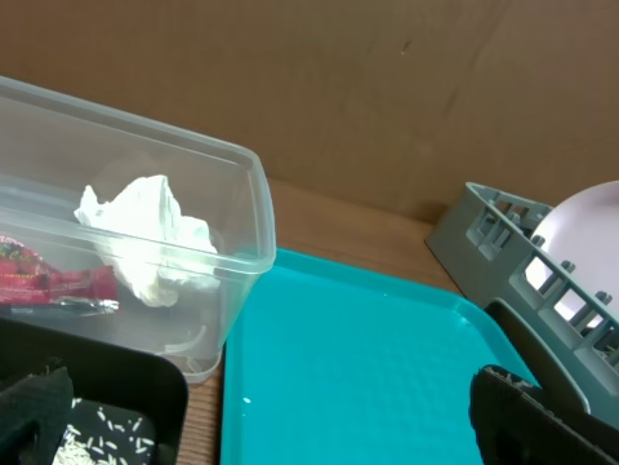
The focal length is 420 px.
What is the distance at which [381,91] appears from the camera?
0.58 meters

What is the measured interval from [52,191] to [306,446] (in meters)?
0.31

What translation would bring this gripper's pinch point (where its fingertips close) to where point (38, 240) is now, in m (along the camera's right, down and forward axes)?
(-0.133, -0.030, 0.112)

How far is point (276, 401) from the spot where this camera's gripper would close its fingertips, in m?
0.21

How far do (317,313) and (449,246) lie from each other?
0.28m

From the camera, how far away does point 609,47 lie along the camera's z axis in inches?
23.44

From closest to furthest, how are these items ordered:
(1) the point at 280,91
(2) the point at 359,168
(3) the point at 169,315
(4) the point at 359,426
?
(3) the point at 169,315
(4) the point at 359,426
(1) the point at 280,91
(2) the point at 359,168

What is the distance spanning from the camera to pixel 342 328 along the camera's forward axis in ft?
1.27

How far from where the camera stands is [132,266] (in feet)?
0.73

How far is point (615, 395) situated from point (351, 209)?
372mm

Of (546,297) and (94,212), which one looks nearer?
(94,212)

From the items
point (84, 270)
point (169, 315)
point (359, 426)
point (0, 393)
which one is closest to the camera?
point (0, 393)

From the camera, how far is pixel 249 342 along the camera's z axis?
0.33 metres

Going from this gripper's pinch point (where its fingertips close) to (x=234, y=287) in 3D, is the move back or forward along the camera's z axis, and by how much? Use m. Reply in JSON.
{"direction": "forward", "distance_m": 0.148}

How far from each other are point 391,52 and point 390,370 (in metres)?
0.40

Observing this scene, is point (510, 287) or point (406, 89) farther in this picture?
point (406, 89)

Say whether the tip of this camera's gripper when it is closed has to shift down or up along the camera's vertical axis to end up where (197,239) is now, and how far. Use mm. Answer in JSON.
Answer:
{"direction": "up", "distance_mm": 29}

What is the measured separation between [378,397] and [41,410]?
0.29 m

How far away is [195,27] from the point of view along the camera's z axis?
1.650ft

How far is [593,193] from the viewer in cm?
54.7

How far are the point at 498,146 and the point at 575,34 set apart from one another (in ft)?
0.54

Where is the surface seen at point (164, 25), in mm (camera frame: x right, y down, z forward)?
(-177, -253, 496)

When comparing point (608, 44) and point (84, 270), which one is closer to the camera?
point (84, 270)

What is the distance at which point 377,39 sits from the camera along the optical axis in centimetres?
54.3

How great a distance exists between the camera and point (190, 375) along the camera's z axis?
0.27 meters

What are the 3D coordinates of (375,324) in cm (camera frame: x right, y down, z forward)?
(6.4, 9.0, 41.4)

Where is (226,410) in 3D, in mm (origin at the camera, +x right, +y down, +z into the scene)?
(-52, 111, 256)
